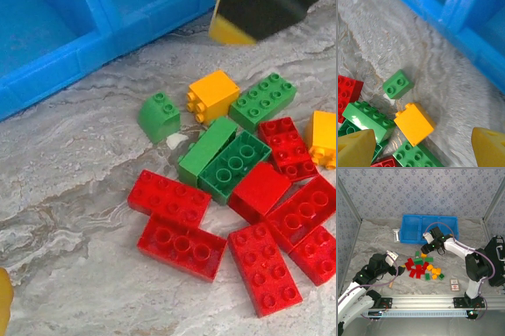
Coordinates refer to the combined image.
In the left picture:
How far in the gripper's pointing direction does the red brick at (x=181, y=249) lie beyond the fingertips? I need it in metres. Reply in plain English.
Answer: The red brick at (x=181, y=249): 0.144 meters.
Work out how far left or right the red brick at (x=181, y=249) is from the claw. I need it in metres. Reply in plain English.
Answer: For the red brick at (x=181, y=249): 0.001 meters to the right.
